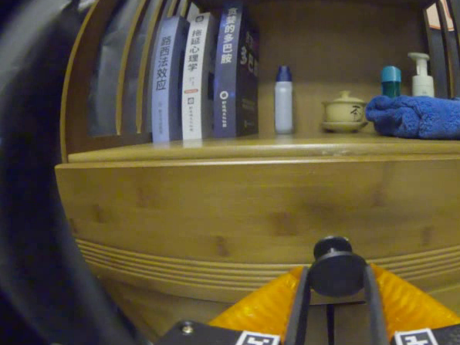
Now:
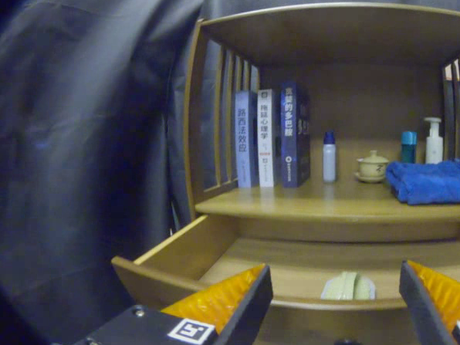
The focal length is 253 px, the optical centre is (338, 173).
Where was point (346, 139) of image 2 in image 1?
[306, 82]
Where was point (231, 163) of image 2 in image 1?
[144, 108]
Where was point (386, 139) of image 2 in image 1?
[358, 83]
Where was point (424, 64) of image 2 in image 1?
[402, 5]
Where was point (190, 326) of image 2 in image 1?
on the gripper
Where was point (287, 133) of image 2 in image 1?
[224, 60]
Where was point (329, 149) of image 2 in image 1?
[283, 87]
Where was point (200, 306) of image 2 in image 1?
on the gripper
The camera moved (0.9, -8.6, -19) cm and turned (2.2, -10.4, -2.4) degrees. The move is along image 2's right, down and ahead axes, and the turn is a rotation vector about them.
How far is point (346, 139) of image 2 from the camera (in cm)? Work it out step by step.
Match in image 1: (306, 82)
Lens distortion: too large to triangulate
Estimated depth ≈ 69.5 cm
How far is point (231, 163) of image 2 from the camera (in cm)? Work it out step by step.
Match in image 1: (144, 108)
Lens distortion: too large to triangulate
Estimated depth ≈ 53.0 cm
